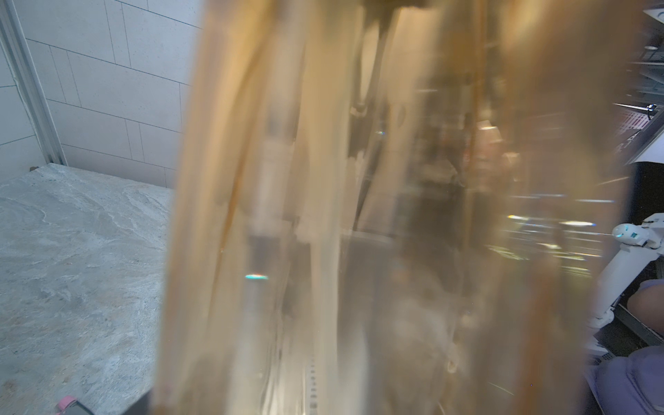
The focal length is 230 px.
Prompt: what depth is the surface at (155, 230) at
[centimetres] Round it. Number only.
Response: 59

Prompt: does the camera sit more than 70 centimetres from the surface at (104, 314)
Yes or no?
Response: no

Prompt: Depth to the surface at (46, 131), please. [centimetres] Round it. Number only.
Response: 63

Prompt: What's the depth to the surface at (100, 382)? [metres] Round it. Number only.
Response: 0.34

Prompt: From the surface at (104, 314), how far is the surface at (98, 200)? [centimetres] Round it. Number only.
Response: 35

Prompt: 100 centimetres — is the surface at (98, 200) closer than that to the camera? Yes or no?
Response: yes

